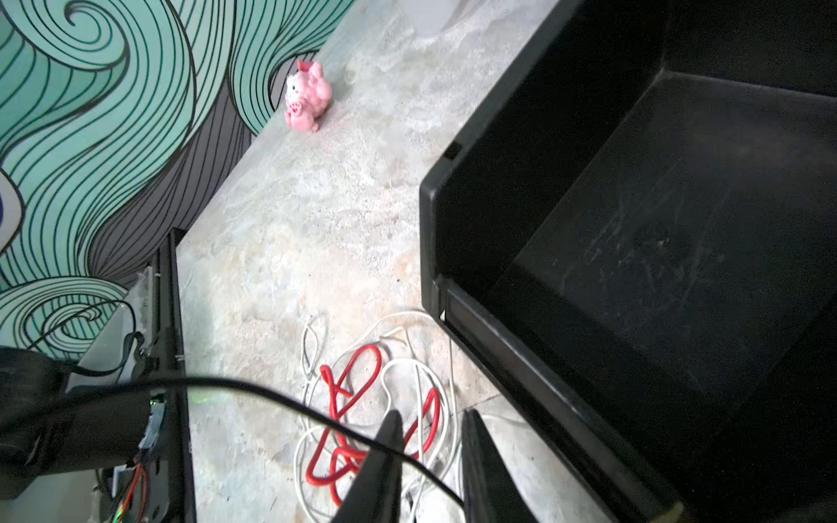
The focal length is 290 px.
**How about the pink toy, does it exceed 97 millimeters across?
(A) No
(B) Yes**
A

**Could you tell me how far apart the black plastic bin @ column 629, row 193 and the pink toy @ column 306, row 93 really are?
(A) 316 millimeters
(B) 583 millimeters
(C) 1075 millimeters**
A

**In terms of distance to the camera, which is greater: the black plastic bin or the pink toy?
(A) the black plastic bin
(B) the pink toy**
B

